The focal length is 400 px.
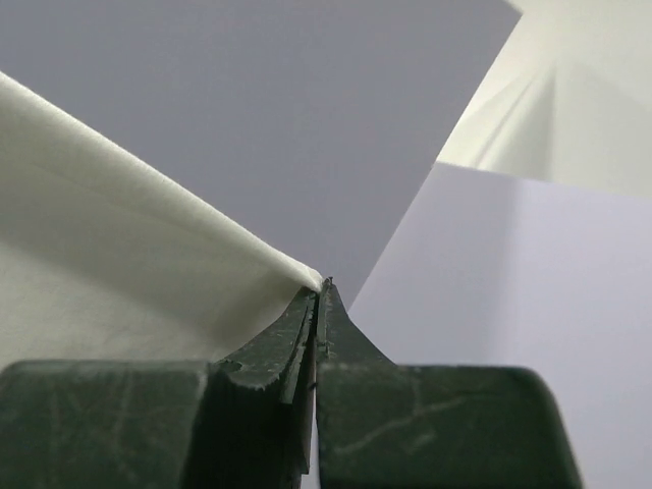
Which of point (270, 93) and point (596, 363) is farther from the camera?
point (270, 93)

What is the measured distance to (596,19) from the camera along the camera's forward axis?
0.70m

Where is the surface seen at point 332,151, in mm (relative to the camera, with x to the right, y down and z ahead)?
(-3, -150, 661)

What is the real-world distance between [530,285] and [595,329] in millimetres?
91

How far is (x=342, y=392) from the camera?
0.03 m

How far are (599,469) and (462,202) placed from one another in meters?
0.39

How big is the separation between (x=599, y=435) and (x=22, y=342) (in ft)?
1.48

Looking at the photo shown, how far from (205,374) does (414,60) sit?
0.73m

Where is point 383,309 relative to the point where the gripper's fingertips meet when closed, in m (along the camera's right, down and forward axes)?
(0.090, 0.096, 0.538)

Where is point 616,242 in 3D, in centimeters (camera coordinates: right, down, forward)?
(31.1, 0.0, 43.6)

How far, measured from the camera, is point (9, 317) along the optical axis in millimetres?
158

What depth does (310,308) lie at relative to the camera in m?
0.12

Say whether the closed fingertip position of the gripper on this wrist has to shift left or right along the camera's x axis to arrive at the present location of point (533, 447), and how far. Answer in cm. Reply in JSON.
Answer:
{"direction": "right", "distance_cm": 2.0}

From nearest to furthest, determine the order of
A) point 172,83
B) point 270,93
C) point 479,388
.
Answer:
point 479,388
point 172,83
point 270,93

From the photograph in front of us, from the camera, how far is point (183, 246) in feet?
0.59

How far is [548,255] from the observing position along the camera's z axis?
489 millimetres

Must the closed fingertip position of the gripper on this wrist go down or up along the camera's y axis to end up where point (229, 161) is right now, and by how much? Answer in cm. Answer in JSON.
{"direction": "up", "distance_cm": 14.1}

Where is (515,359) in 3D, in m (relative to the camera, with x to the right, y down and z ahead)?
(0.211, 0.135, 0.462)

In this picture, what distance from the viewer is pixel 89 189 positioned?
157 mm

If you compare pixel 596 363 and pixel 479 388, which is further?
pixel 596 363

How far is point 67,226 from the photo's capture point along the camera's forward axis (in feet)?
0.52

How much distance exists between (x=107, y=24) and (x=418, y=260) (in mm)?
556

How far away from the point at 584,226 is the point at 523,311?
123mm

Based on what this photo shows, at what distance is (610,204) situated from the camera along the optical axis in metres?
0.46

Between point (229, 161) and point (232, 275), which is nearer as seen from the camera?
point (232, 275)

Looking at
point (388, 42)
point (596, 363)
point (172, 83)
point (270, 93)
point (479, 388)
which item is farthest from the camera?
point (388, 42)

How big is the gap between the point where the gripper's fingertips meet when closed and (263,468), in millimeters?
95
